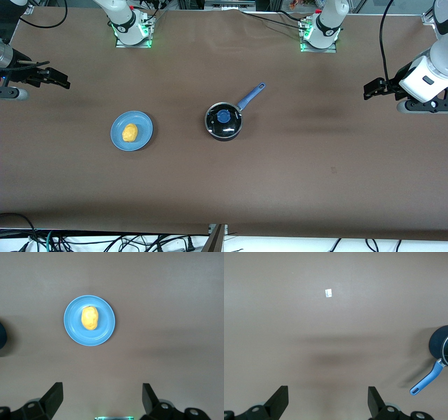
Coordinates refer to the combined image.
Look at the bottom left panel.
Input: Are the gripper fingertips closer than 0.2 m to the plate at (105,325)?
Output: No
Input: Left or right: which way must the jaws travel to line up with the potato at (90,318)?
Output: Left
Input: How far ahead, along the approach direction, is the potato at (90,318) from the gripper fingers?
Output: ~345 mm
